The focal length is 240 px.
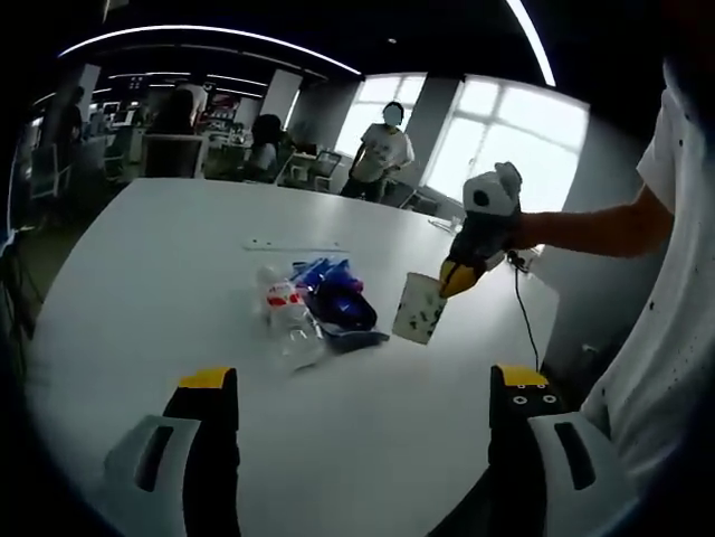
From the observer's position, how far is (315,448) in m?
0.187

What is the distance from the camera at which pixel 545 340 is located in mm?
578

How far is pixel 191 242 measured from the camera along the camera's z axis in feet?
1.335

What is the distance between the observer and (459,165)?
2.507m

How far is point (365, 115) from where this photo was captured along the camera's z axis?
3697 mm

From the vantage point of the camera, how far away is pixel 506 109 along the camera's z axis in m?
1.915

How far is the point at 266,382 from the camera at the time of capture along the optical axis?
0.237 metres

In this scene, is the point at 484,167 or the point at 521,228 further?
the point at 484,167

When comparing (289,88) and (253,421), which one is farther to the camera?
(289,88)

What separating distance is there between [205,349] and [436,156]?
3137mm

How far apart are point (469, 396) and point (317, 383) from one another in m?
0.243

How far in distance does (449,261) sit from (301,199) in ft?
2.599

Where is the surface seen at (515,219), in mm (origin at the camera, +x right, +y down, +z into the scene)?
(208, -65, 271)

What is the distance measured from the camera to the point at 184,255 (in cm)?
36.1

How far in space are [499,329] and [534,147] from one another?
7.769ft

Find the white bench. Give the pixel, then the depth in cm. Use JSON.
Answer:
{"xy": [168, 269], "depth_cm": 31.1}

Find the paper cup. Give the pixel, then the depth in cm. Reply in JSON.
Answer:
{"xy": [420, 311], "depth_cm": 28.0}

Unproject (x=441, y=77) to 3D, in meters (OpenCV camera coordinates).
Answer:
(1.103, -2.677, 2.402)

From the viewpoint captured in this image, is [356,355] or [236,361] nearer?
[236,361]
